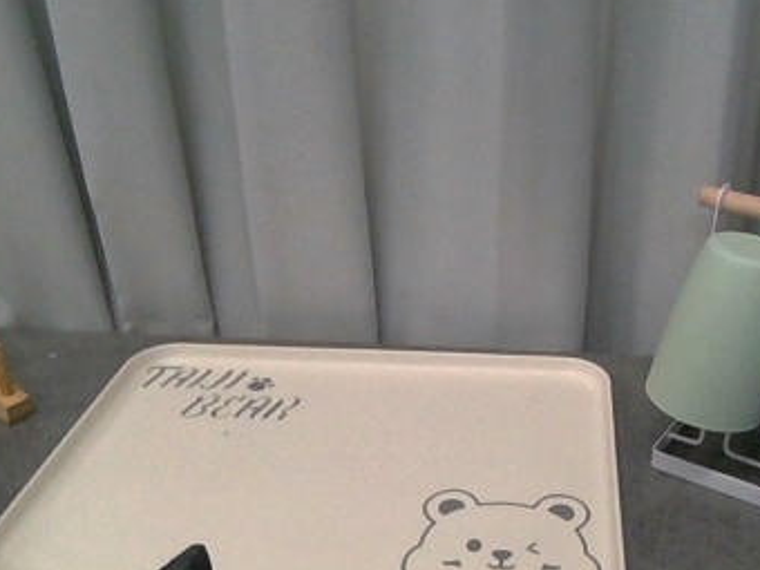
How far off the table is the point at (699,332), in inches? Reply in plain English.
It's 4.5 inches up.

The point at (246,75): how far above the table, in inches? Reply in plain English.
It's 9.1 inches up.

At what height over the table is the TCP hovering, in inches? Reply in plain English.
The drop is 11.7 inches.

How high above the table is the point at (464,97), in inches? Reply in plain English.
Its height is 8.3 inches.

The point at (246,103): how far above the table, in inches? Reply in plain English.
Its height is 8.3 inches.

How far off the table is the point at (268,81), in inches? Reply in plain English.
It's 8.9 inches up.

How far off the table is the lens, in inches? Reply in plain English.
The camera is at 14.4 inches.

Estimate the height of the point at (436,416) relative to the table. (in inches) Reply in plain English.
Its height is 0.0 inches.

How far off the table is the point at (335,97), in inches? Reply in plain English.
It's 8.3 inches up.

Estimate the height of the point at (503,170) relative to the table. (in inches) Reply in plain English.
Its height is 6.2 inches.

